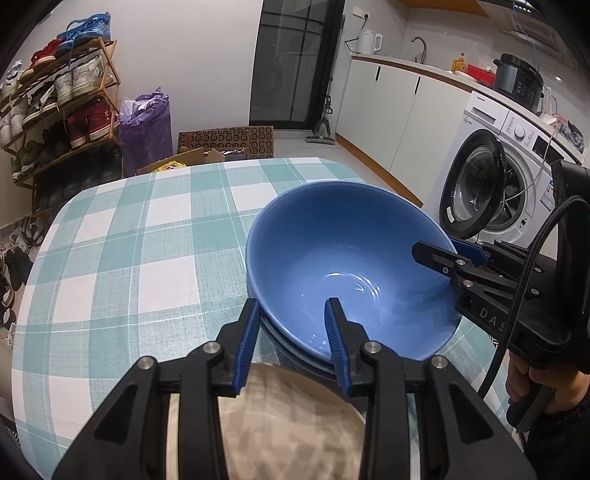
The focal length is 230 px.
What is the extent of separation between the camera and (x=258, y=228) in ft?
0.56

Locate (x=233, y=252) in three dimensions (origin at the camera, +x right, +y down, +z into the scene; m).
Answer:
(-0.078, 0.009, 0.287)

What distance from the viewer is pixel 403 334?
6.16 inches

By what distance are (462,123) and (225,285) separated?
1173 millimetres

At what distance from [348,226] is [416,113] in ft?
4.39

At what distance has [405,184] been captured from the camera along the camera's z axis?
1320 mm

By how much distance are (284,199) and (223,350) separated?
14.5 centimetres

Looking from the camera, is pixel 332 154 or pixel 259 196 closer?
pixel 259 196

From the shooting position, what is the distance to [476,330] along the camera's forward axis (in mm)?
238

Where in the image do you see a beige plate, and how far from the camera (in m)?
(288, 424), 0.146 m

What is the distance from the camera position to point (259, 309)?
0.12 metres

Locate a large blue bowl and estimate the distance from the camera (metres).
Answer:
(350, 258), 0.230 metres

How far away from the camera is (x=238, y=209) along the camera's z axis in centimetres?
34.9

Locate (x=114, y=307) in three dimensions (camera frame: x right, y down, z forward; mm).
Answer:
(-211, 72, 197)

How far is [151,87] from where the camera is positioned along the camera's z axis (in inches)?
27.29

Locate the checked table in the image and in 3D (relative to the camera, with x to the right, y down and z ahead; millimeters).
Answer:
(129, 258), at (-224, 18, 249)

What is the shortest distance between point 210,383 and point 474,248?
0.20 metres

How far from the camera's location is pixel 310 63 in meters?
1.40

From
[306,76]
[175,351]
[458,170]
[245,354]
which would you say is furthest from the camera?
[306,76]

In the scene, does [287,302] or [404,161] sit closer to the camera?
[287,302]
